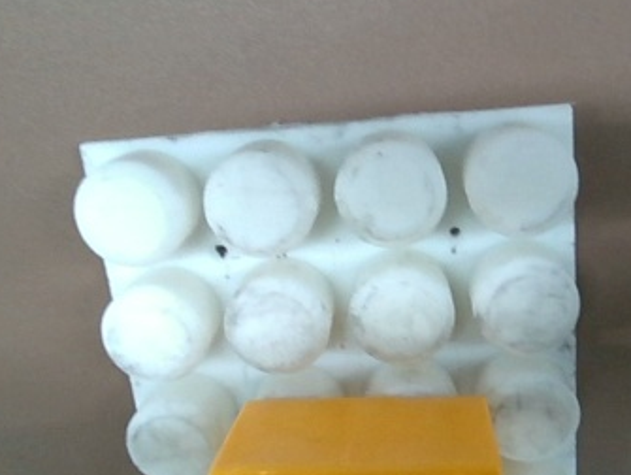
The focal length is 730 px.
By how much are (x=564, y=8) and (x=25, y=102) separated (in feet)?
0.464

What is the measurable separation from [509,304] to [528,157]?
0.037 metres

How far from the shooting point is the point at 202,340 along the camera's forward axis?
0.638ft

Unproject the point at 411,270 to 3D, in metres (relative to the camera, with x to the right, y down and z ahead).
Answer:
(0.025, 0.008, 0.184)

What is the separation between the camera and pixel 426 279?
18.3cm

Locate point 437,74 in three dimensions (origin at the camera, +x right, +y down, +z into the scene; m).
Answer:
(0.032, -0.042, 0.188)

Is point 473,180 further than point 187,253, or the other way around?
point 187,253

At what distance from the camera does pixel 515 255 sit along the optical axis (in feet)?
0.591

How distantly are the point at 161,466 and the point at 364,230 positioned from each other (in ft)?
0.279

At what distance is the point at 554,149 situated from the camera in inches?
6.66

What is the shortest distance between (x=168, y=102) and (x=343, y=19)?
5.1 cm

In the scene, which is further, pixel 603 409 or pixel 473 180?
pixel 603 409

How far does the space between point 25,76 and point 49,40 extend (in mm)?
12

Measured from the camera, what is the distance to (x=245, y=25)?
189mm

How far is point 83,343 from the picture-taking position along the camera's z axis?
0.222 metres

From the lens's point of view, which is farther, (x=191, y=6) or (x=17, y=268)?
(x=17, y=268)

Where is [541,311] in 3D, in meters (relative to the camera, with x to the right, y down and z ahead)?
(0.057, 0.019, 0.179)

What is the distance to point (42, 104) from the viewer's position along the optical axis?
0.659 feet

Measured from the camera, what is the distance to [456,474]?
0.511ft

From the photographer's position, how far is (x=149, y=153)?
0.625ft

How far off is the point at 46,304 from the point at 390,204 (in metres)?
0.108
